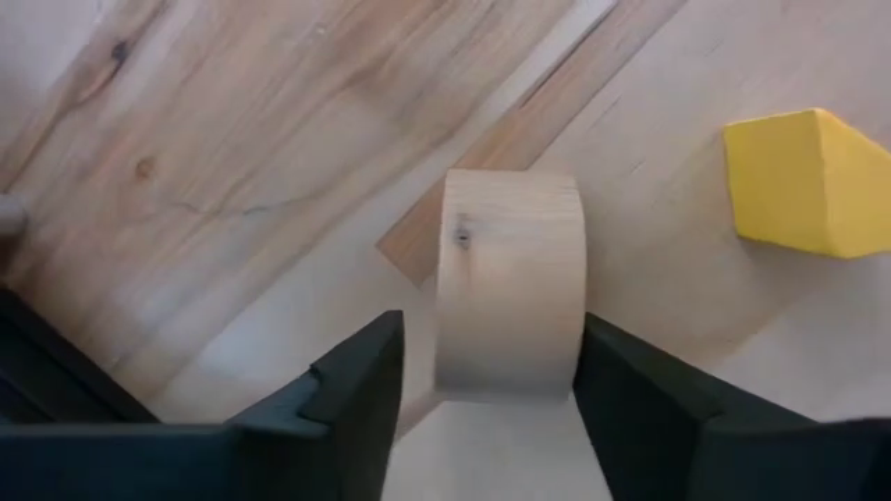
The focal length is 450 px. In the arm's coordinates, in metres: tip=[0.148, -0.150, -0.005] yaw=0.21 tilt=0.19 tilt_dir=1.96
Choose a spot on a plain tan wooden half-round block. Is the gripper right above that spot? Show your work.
Plain tan wooden half-round block: pixel (508, 284)
Spot straight below the gripper: (490, 333)
Gap right in the image ≈ 0.002 m
Gap up in the image ≈ 0.016 m
Image right, in the arm's axes = (cos(yaw), sin(yaw)) = (cos(0.21), sin(0.21)) = (0.978, 0.208)
Image up, in the arm's axes = (-sin(yaw), cos(yaw)) = (-0.208, 0.978)
Move = gap right × image right + gap up × image up = 0.002 × (0.978, 0.208) + 0.016 × (-0.208, 0.978) = (-0.001, 0.016) m
Goal = tip + move = (0.148, -0.150) + (-0.001, 0.016) = (0.147, -0.134) m
Length of the move = √((-0.001)² + 0.016²) = 0.016 m
Lined up (within 0.02 m)? 0.016 < 0.02, so yes
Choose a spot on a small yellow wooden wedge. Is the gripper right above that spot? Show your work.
Small yellow wooden wedge: pixel (806, 181)
Spot straight below the gripper: (490, 333)
Gap right in the image ≈ 0.059 m
Gap up in the image ≈ 0.036 m
Image right, in the arm's axes = (cos(yaw), sin(yaw)) = (cos(0.21), sin(0.21)) = (0.978, 0.208)
Image up, in the arm's axes = (-sin(yaw), cos(yaw)) = (-0.208, 0.978)
Move = gap right × image right + gap up × image up = 0.059 × (0.978, 0.208) + 0.036 × (-0.208, 0.978) = (0.050, 0.047) m
Goal = tip + move = (0.148, -0.150) + (0.050, 0.047) = (0.198, -0.103) m
Length of the move = √(0.050² + 0.047²) = 0.069 m
Lined up (within 0.02 m)? 0.069 ≥ 0.02, so no
